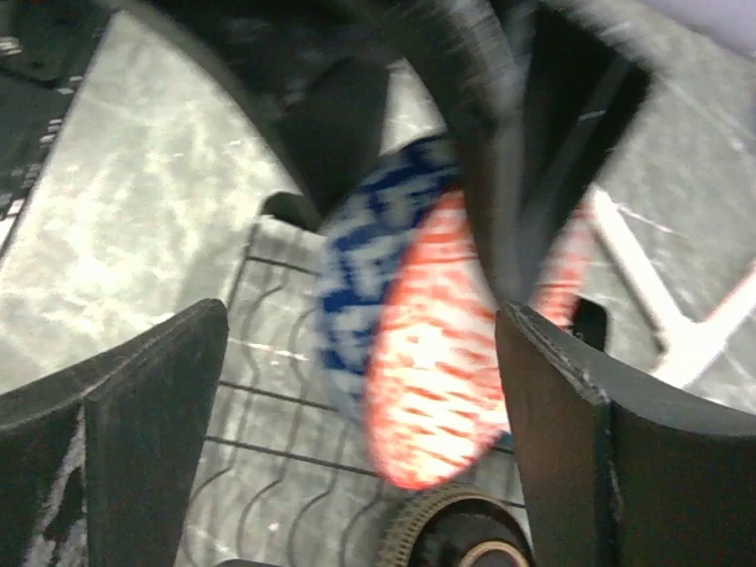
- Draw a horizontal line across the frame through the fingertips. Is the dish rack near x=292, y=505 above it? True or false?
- False.
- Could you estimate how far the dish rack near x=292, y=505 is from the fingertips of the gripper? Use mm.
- 314 millimetres.
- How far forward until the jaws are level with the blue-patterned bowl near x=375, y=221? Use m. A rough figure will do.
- 0.01 metres.
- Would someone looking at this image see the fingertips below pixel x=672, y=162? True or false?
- True.
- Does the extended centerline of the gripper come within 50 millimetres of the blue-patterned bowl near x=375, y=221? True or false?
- True.
